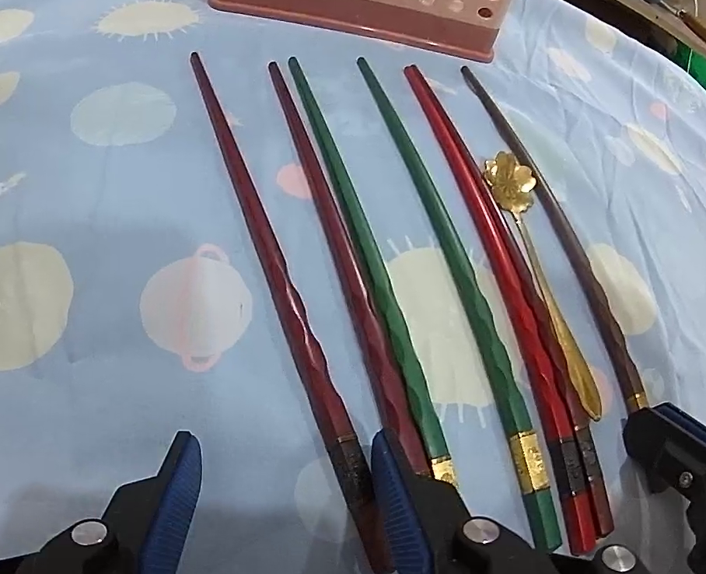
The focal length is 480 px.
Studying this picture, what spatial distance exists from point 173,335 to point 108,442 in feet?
0.126

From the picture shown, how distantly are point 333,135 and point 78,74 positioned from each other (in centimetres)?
13.3

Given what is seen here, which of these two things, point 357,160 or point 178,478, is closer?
point 178,478

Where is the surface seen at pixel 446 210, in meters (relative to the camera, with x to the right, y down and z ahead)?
(0.038, -0.031, 0.189)

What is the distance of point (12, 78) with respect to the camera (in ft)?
0.606

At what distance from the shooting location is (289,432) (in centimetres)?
12.9

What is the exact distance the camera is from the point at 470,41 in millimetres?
273

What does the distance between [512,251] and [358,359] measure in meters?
0.083

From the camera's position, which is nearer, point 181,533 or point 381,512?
point 181,533

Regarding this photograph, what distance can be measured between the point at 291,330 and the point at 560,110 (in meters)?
0.231

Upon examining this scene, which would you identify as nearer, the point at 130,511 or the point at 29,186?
the point at 130,511

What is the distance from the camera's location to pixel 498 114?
24.0 cm

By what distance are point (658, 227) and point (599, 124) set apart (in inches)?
3.30

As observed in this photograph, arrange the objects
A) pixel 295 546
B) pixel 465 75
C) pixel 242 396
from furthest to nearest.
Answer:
pixel 465 75 → pixel 242 396 → pixel 295 546

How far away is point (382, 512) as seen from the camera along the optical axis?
10.9cm

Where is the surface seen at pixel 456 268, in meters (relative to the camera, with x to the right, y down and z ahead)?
(0.038, -0.007, 0.174)

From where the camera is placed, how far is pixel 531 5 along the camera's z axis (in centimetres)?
34.4

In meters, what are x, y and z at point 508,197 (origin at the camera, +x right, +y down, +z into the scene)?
(0.068, -0.039, 0.200)

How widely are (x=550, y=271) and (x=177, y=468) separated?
0.526 feet

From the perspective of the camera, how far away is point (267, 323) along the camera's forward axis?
0.480ft

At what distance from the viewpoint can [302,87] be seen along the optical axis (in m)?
0.216

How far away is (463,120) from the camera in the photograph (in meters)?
0.232

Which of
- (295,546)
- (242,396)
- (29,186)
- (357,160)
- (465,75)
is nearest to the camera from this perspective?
(295,546)
